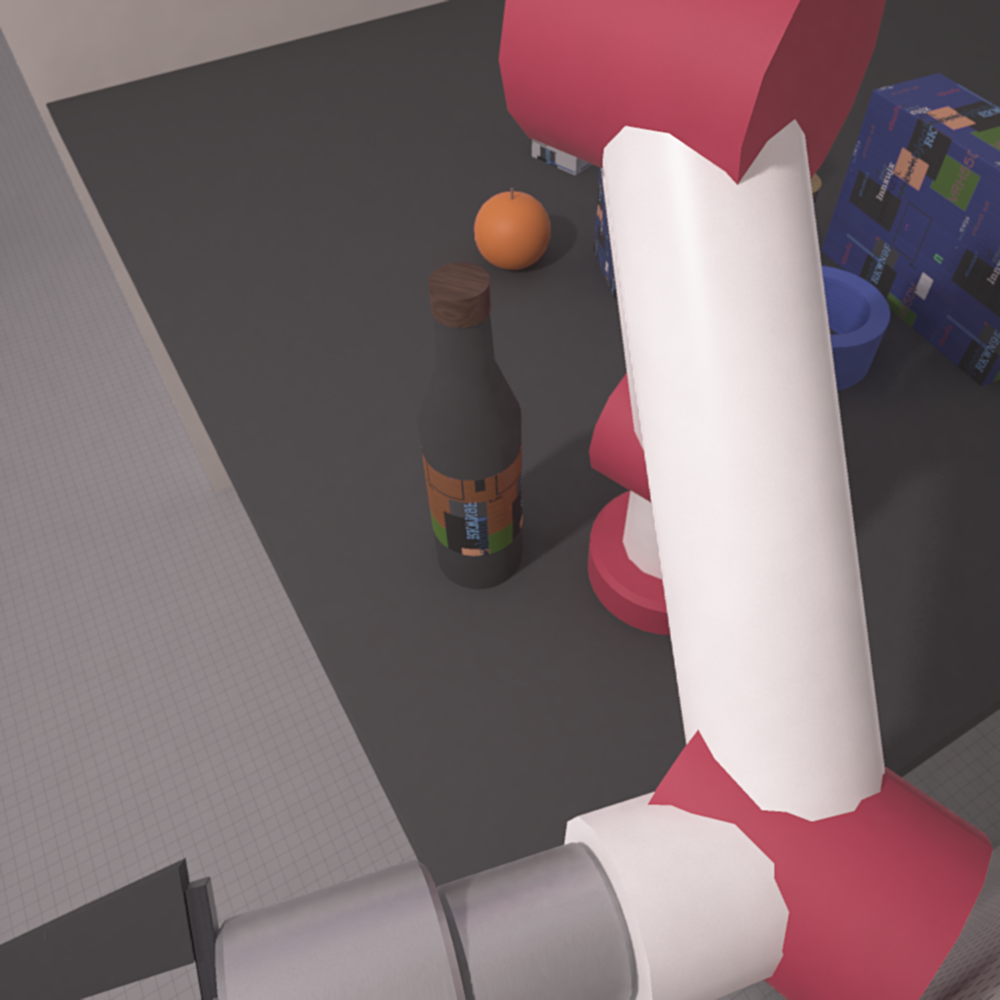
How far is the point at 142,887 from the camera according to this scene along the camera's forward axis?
0.728ft

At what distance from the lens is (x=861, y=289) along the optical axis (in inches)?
26.93

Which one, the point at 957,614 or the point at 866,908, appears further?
the point at 957,614

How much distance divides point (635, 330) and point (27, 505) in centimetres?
165.4

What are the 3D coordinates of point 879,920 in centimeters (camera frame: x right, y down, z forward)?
(10.5, 11.7, 23.1)

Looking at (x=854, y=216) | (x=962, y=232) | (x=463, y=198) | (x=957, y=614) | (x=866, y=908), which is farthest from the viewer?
(x=463, y=198)

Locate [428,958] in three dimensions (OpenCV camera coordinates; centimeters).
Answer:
(-1.9, 12.0, 21.8)

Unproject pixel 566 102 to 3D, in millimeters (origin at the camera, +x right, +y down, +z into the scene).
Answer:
(20, -120, 251)

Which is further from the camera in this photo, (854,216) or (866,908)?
(854,216)

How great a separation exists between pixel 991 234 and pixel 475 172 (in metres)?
0.510

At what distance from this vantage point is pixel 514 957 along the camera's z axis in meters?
0.226

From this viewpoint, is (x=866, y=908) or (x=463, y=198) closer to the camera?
(x=866, y=908)

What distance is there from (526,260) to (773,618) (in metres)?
0.584

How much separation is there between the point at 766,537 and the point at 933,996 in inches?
7.25

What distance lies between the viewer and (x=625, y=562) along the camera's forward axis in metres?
0.536

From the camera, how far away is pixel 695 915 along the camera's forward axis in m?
0.234

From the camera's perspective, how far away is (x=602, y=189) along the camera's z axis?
0.741m

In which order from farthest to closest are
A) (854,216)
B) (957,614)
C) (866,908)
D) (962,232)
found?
1. (854,216)
2. (962,232)
3. (957,614)
4. (866,908)

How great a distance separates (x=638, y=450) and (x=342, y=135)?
2.282ft

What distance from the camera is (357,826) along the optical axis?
1.209m

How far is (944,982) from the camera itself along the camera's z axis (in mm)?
301

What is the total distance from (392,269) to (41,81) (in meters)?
0.581

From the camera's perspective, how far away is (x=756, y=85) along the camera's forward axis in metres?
0.211
